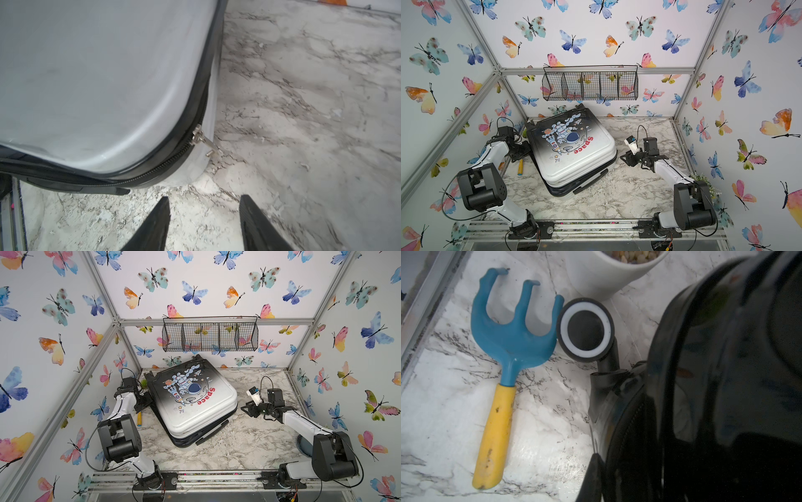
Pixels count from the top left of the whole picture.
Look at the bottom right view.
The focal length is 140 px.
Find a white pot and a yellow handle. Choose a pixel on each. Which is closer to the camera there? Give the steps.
White pot: pixel (607, 272), depth: about 10.4 cm
Yellow handle: pixel (494, 437), depth: about 13.9 cm
Depths: 10.4 < 13.9
Closer to the camera: white pot
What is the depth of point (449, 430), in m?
0.15
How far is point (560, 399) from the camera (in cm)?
17.6
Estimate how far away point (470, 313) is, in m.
0.14
